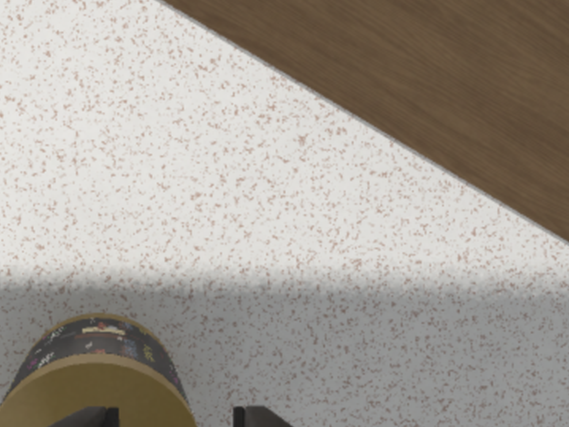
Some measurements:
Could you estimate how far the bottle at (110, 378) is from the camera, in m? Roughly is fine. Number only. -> 0.22
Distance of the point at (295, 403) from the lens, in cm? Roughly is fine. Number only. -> 35
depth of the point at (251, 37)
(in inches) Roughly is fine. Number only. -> 48
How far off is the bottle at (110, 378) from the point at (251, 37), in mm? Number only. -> 1053
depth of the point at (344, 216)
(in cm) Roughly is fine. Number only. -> 35
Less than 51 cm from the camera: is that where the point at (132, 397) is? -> yes
